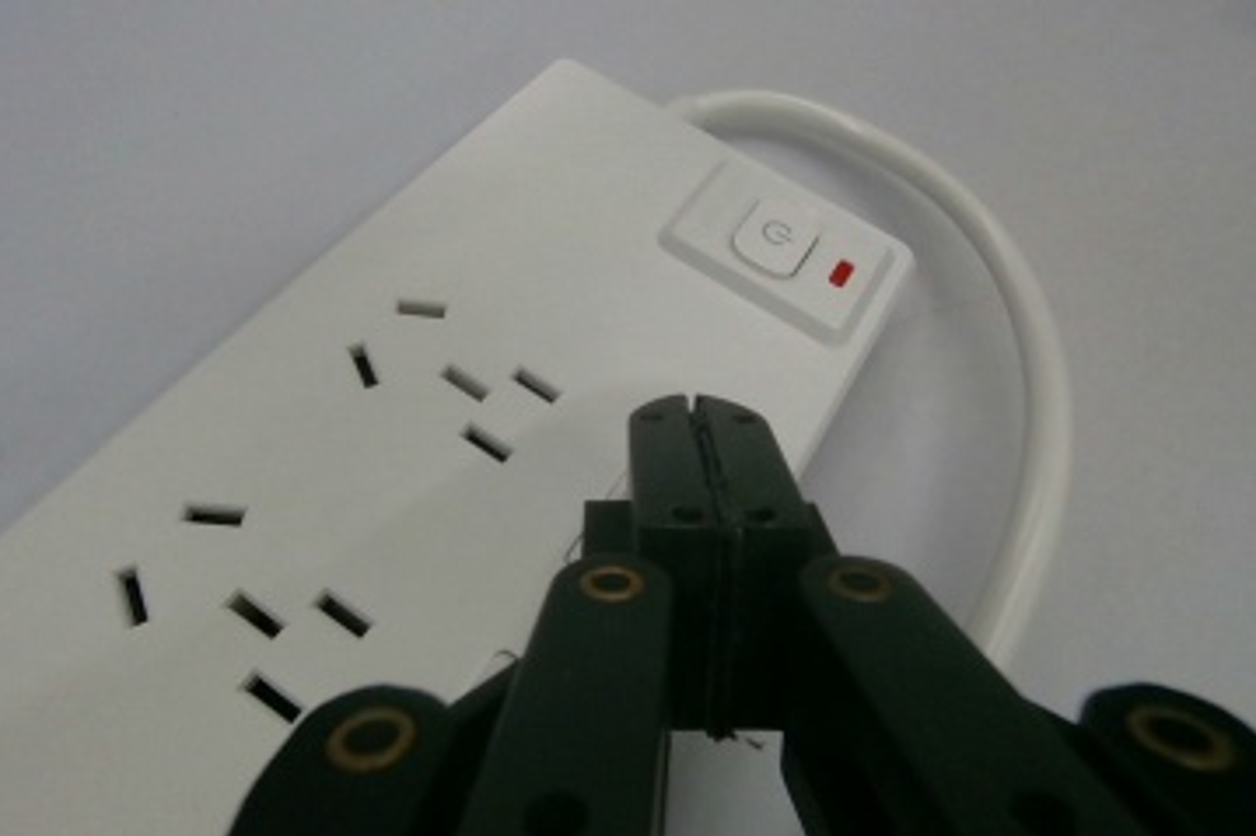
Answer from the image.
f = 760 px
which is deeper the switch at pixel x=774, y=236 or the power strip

Probably the switch.

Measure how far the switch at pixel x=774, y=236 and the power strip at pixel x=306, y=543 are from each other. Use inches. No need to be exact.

approx 4 inches

